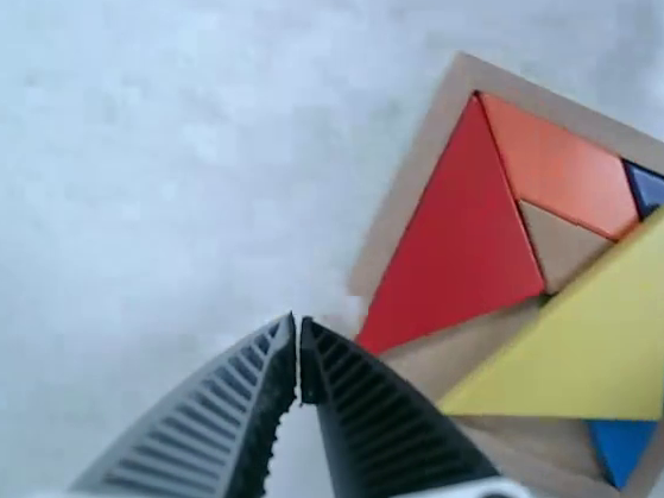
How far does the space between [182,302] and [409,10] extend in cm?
12.5

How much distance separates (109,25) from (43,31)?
0.024 m

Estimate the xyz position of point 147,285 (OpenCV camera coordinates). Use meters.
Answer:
(-0.064, 0.013, 0.187)

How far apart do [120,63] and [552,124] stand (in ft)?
0.475

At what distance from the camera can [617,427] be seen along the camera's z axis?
175mm

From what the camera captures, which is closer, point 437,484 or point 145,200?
point 437,484

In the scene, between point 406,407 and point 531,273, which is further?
point 531,273

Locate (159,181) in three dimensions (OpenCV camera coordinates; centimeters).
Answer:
(-6.0, -2.3, 18.5)

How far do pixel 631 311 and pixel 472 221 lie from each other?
55 mm

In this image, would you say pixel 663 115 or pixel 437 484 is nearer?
pixel 437 484

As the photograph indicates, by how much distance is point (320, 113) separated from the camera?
0.180m

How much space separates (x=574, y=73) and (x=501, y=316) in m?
0.082

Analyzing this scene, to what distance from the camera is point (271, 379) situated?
0.108 metres

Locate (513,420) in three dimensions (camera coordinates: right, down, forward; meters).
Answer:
(0.061, 0.057, 0.181)

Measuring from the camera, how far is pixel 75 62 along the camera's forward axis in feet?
0.606

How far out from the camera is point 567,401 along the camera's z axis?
17.0 cm

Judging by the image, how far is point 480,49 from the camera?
175 mm

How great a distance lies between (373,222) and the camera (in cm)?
18.0

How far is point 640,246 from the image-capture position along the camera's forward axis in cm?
16.4

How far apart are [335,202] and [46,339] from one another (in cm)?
11.3

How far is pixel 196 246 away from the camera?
0.608 feet
